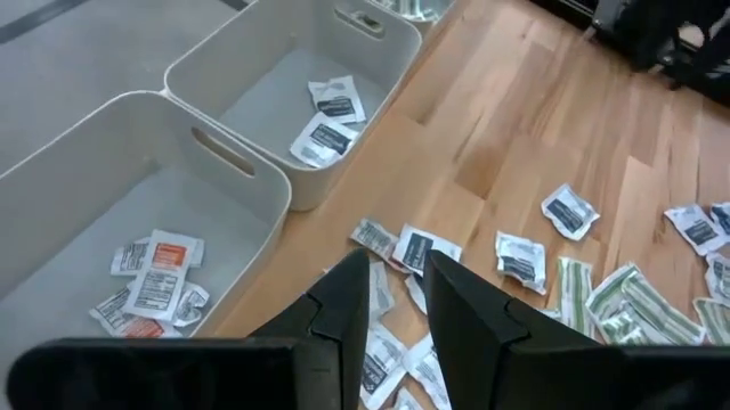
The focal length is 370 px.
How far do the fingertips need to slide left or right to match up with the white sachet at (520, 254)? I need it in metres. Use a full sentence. The off-center distance of the white sachet at (520, 254) from the gripper centerline is 0.131 metres to the right.
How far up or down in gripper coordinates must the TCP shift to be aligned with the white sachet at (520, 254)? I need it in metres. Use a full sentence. In the gripper frame, the vertical correction needed to align with the white sachet at (520, 254) is 0.101 metres down.
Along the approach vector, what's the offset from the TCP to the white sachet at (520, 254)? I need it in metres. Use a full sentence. Along where the gripper points, the separation between its tips and the white sachet at (520, 254) is 0.210 metres.
